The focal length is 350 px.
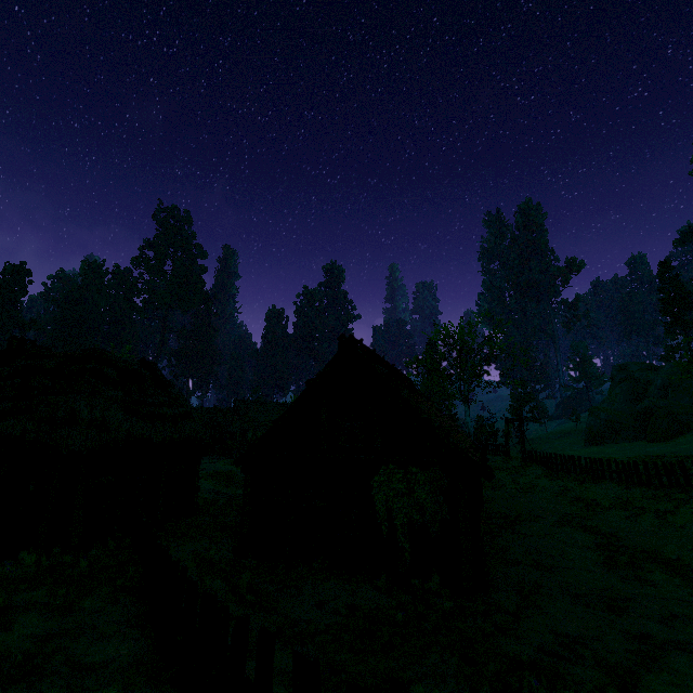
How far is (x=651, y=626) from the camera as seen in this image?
8.34m

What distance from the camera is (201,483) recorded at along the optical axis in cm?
2397

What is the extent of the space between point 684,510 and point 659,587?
20.5 ft

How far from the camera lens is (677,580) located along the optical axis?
10961mm

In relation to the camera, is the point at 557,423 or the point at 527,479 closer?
the point at 527,479

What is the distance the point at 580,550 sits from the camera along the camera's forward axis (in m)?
13.6

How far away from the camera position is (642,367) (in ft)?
181

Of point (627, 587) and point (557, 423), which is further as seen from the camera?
point (557, 423)

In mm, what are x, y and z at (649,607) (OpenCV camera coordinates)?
(8038, 6945, 9203)

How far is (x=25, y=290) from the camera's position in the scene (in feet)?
224

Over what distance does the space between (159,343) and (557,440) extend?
81781 mm

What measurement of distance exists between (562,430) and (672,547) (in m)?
57.2

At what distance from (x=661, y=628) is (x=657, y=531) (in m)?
8.14

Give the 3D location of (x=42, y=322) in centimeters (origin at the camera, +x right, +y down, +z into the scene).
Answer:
(-6722, -539, 7669)

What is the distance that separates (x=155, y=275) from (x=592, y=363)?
329 feet

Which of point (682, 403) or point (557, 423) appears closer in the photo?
point (682, 403)

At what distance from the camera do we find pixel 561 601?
9.51m

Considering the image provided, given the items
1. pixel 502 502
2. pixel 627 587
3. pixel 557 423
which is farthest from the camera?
pixel 557 423

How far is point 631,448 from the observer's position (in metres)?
37.9

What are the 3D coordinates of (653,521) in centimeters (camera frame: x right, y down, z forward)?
(1327, 756, 1498)

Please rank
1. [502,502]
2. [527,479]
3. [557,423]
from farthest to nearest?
1. [557,423]
2. [527,479]
3. [502,502]

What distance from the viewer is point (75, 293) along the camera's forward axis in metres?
74.8

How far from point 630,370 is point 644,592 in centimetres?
6110
